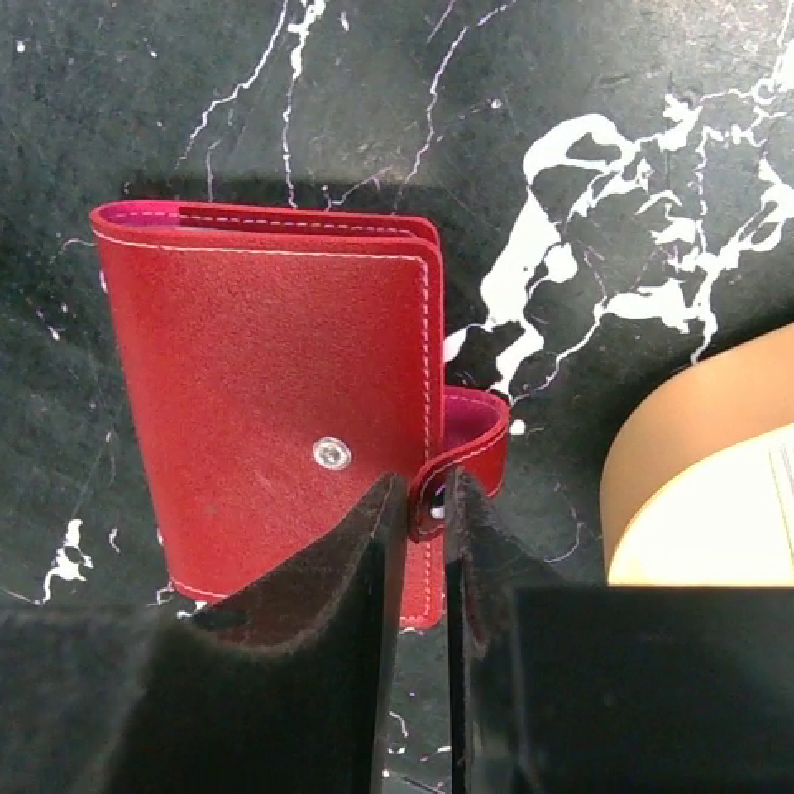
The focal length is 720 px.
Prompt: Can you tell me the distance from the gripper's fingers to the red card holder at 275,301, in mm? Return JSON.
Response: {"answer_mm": 49}

